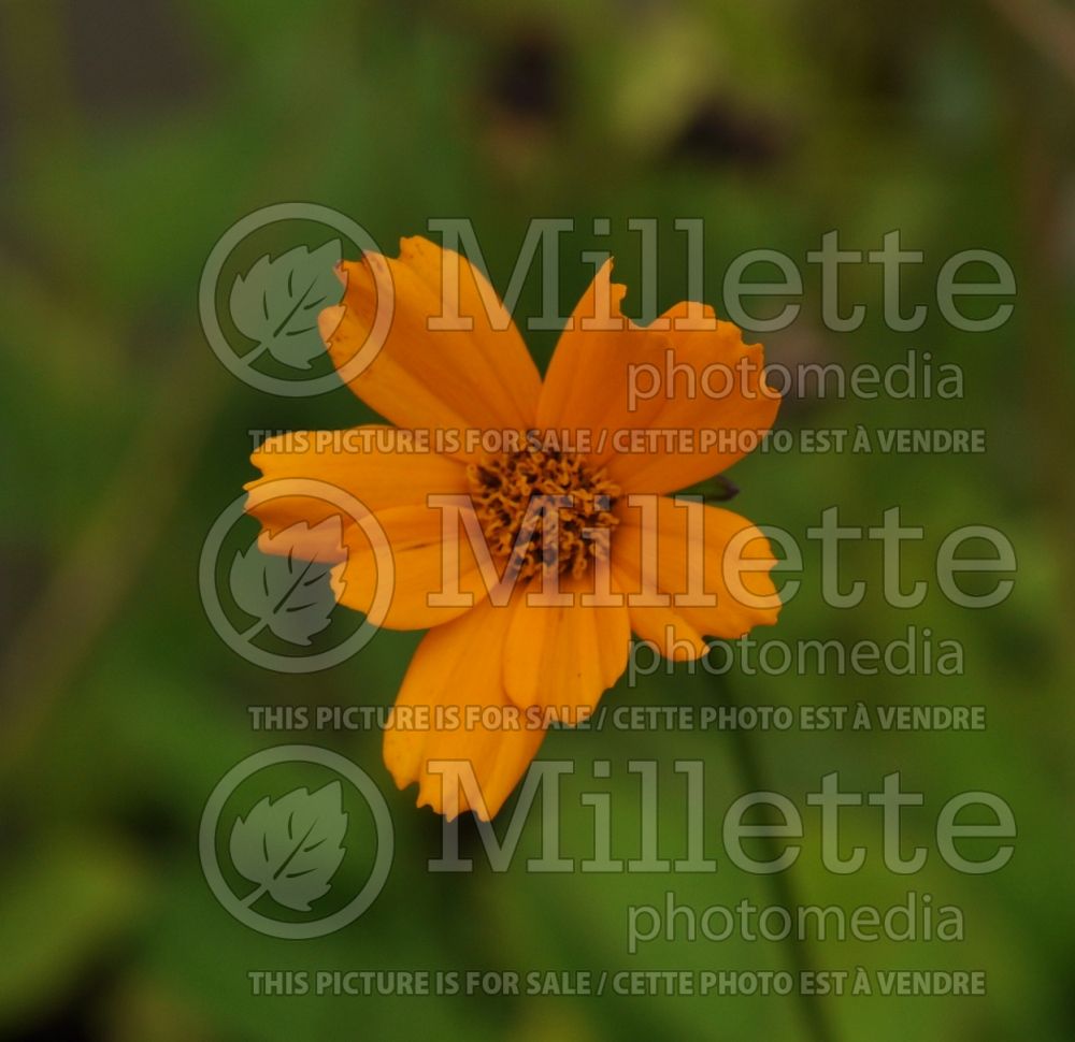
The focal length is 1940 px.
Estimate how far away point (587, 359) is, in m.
0.150
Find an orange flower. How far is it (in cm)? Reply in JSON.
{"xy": [587, 538], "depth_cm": 15.9}
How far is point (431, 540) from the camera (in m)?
0.157
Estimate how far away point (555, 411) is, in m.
0.154
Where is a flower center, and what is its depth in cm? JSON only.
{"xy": [522, 508], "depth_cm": 15.9}
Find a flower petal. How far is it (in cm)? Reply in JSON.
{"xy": [658, 389], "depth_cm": 14.9}
